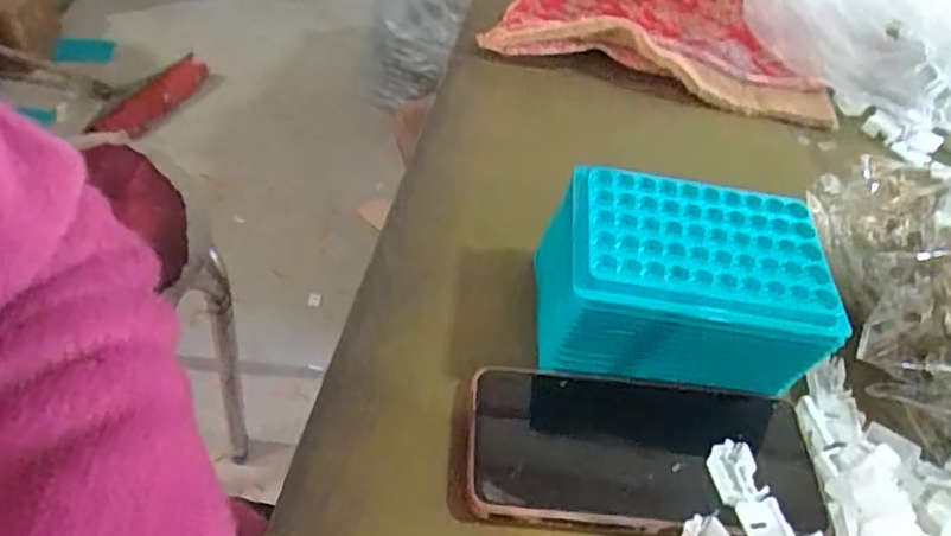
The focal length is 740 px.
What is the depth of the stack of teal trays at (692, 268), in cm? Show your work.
Opposite edges: (534, 270), (844, 306)
Physical size ≈ 16.3 cm
Size in pixels = √((844 − 534)² + (306 − 270)²) = 312 px
Depth = focal length × physical size / size in pixels = 740 × 16.3 / 312 = 38.7 cm
